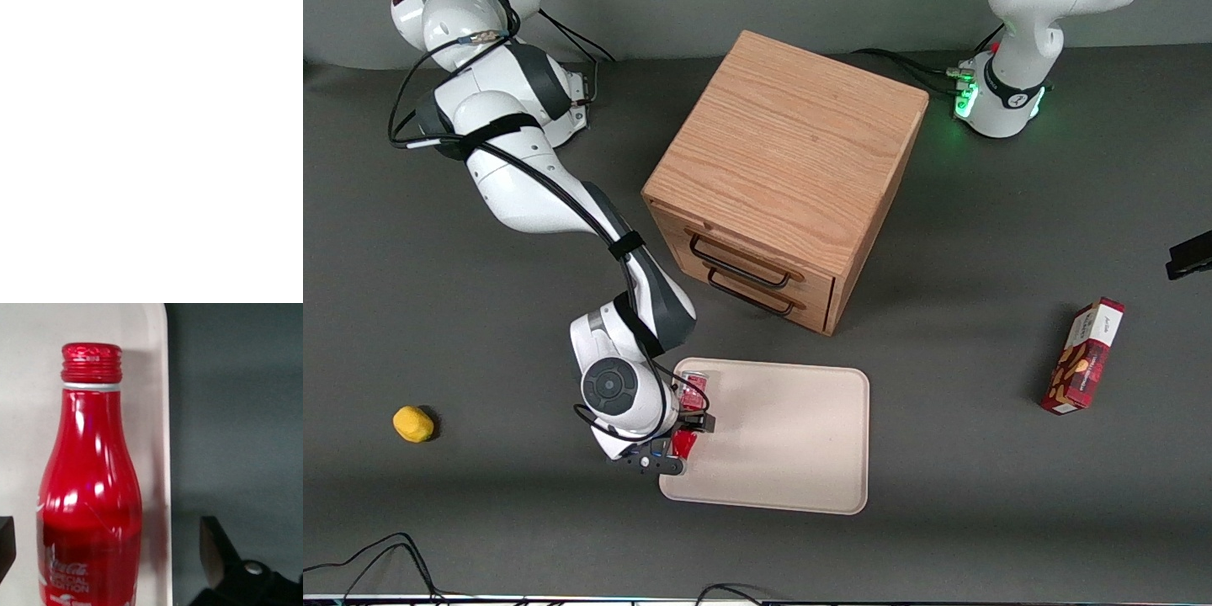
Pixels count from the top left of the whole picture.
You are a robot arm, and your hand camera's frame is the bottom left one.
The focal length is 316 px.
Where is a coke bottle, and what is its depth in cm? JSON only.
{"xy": [90, 496], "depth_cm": 13.8}
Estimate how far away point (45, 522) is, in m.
0.144
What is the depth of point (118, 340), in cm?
17.8
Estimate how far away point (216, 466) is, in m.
0.185
